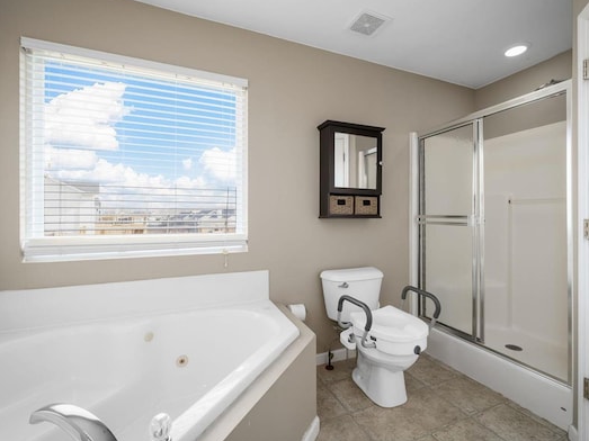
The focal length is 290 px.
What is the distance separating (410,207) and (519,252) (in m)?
0.94

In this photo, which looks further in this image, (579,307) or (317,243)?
(317,243)

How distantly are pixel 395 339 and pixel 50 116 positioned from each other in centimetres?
232

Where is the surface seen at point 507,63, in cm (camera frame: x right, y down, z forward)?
(182, -135, 238)

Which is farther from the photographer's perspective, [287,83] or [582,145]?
[287,83]

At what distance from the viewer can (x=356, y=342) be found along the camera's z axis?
6.16ft

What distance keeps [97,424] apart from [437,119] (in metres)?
3.08

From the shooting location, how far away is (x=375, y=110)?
8.04 ft

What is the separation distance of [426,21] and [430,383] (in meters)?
2.48

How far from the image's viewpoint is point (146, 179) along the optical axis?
1848 mm

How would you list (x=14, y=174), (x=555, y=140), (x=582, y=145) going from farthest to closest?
(x=555, y=140) > (x=14, y=174) > (x=582, y=145)

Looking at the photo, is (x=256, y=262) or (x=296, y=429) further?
(x=256, y=262)

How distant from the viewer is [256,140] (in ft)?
6.76

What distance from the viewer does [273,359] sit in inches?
50.6

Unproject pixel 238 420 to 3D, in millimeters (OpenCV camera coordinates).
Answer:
(-179, 643, 955)

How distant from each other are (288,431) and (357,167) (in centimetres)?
174

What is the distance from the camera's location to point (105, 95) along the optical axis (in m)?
1.77

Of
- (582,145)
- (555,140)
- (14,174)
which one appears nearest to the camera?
(582,145)

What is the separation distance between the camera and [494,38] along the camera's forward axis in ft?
6.74

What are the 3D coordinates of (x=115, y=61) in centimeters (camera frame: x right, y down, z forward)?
(-106, -95, 175)

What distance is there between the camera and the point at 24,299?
1622 mm

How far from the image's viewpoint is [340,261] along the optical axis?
7.66 feet

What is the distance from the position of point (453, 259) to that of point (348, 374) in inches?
48.7
